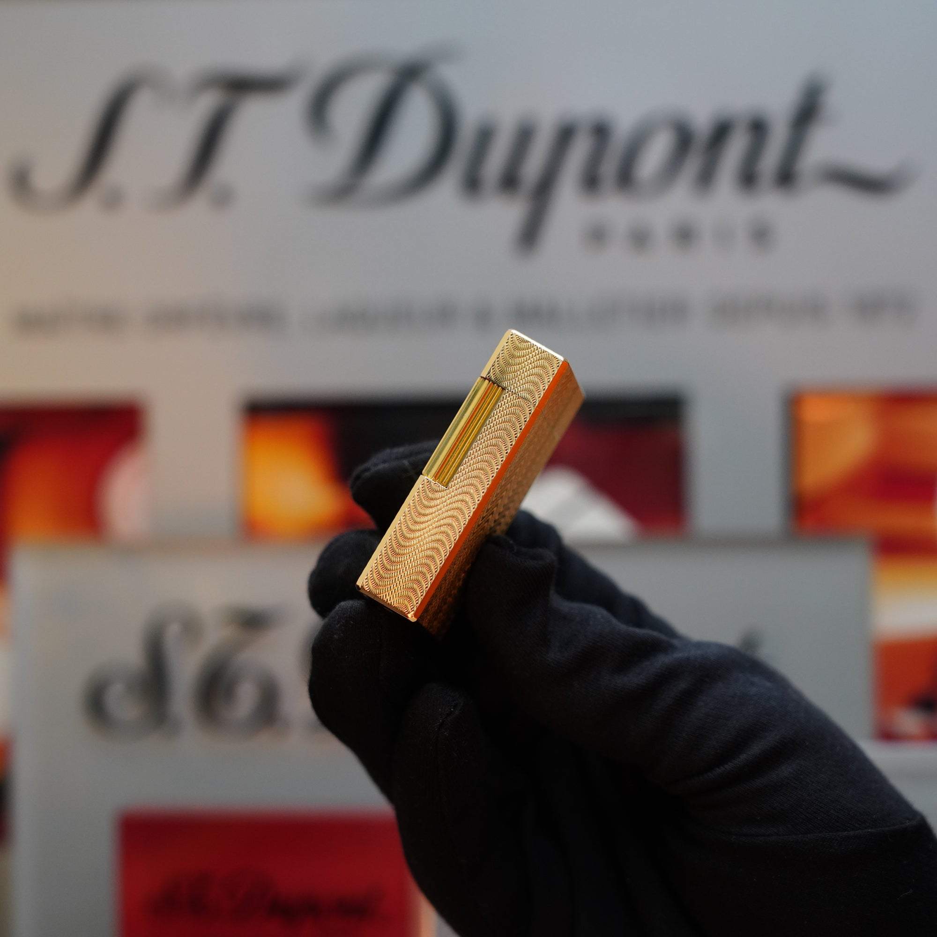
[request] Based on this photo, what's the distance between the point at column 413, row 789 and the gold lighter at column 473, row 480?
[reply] 0.070 metres.
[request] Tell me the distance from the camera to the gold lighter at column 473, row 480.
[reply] 0.237 metres.
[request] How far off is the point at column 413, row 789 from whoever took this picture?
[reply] 0.257 metres.
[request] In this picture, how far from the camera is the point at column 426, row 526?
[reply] 0.239 metres.
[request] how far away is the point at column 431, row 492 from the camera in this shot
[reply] 0.240 metres.
